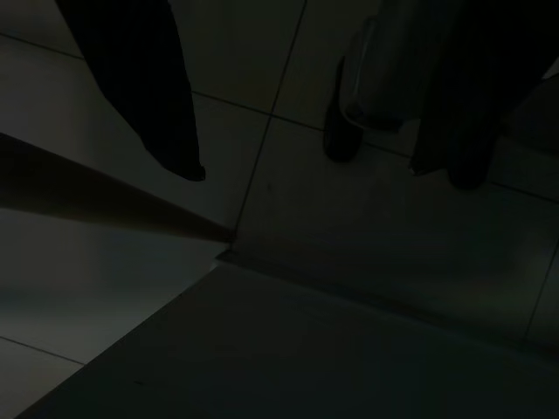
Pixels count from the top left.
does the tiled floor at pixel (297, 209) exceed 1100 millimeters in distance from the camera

No

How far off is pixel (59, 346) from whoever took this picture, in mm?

736 millimeters

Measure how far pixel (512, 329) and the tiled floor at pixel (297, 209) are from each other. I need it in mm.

458 millimeters

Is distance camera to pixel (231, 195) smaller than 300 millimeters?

No

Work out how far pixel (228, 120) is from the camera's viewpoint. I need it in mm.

645 millimeters

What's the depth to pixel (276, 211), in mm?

651 millimeters

